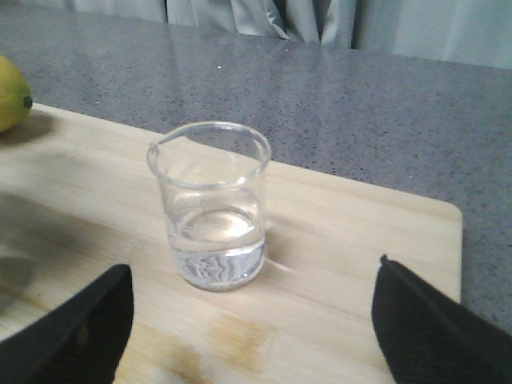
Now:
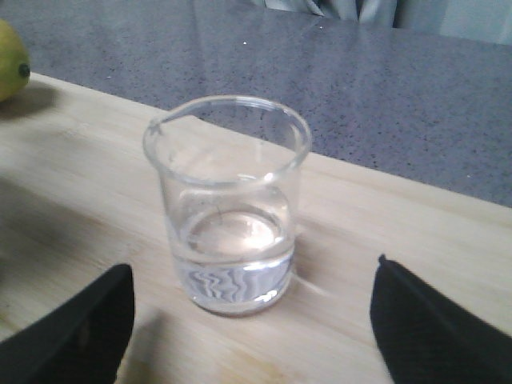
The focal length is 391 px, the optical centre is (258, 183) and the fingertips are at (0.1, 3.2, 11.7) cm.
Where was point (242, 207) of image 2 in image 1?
[222, 208]
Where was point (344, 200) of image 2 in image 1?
[306, 200]
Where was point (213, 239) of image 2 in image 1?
[202, 232]
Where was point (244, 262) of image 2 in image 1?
[226, 250]
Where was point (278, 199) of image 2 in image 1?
[249, 199]
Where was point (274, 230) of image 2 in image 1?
[248, 222]
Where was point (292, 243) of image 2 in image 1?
[263, 234]
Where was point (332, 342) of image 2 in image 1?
[297, 305]
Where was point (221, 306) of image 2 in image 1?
[210, 284]
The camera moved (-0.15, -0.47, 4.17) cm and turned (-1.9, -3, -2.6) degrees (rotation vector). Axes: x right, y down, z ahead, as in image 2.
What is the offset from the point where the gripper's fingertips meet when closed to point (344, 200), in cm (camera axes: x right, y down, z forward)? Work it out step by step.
In image 1: (306, 200)
Lens distortion: small
Without the rotation = (306, 200) rotated by (1.9, 3, 2.6) degrees = (326, 190)
Shift in x = 326 - 344 = -18 px
Pixels from centre = 326 - 258 = 68 px
Depth = (focal length × move right - pixels from centre × move ahead) / shift = (391 × (-0.15) - 68 × 4.17) / (-18) = (-58.65 - 283.56) / (-18) = -342.21 / (-18) = 19.0 cm
Right of the camera = (x - centre x) × depth / focal length = (344 - 258) × 19.0 / 391 = 4.2 cm
Down from the camera = (y - centre y) × depth / focal length = (200 - 183) × 19.0 / 391 = 0.8 cm
Offset = (right, down, depth) - fingertips = (4.2, 0.8, 19.0) - (0.1, 3.2, 11.7) = (4.1, -2.4, 7.3) cm
Would the fingertips close on that exact spot? no
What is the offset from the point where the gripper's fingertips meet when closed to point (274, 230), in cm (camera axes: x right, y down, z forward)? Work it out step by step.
In image 1: (248, 222)
Lens distortion: small
Without the rotation = (248, 222) rotated by (1.9, 3, 2.6) degrees = (267, 209)
Shift in y = 209 - 230 = -21 px
Pixels from centre = 209 - 183 = 26 px
Depth = (focal length × move down - pixels from centre × move ahead) / shift = (391 × (-0.47) - 26 × 4.17) / (-21) = (-183.77 - 108.42) / (-21) = -292.19 / (-21) = 13.9 cm
Right of the camera = (x - centre x) × depth / focal length = (274 - 258) × 13.9 / 391 = 0.6 cm
Down from the camera = (y - centre y) × depth / focal length = (230 - 183) × 13.9 / 391 = 1.7 cm
Offset = (right, down, depth) - fingertips = (0.6, 1.7, 13.9) - (0.1, 3.2, 11.7) = (0.5, -1.5, 2.2) cm
Would the fingertips close on that exact spot? no
